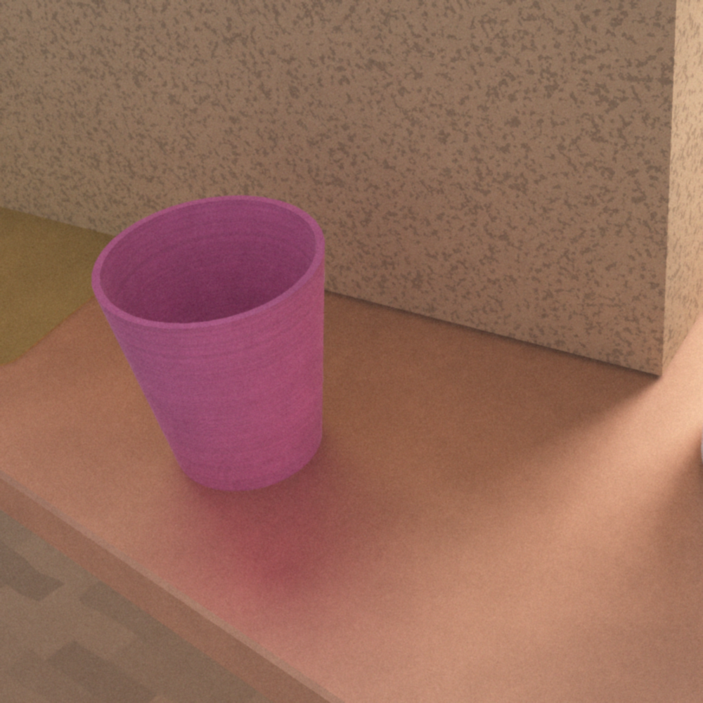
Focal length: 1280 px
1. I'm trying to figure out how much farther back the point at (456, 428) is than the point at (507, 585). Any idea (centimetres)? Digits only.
6.6
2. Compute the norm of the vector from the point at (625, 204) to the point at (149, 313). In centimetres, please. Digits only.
18.4
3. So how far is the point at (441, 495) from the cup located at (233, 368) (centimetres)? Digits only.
9.4
